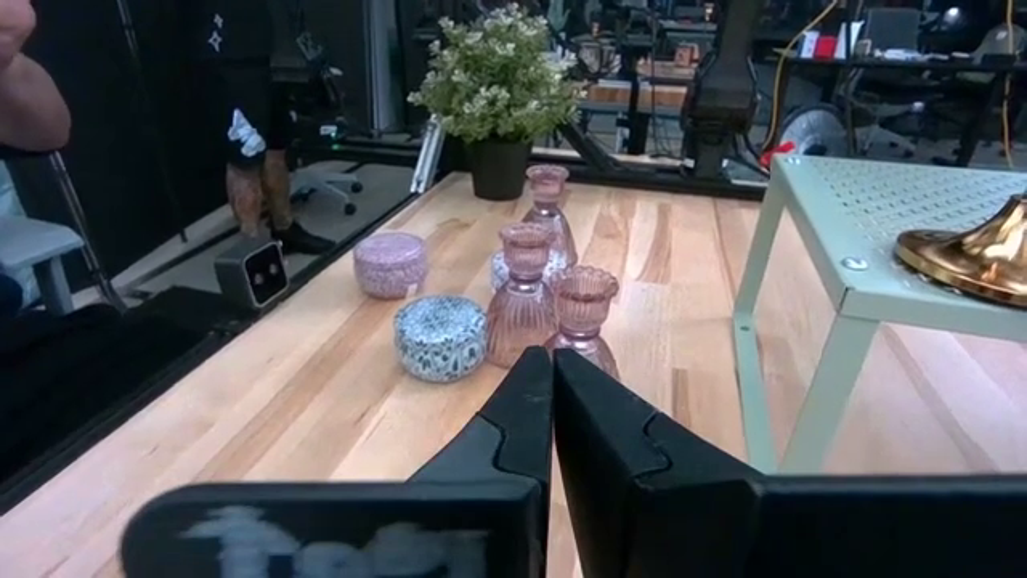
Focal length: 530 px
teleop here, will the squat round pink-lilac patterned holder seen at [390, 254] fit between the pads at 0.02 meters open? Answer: Nope
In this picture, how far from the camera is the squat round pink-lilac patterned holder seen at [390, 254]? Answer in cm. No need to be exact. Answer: Roughly 44 centimeters from the viewpoint.
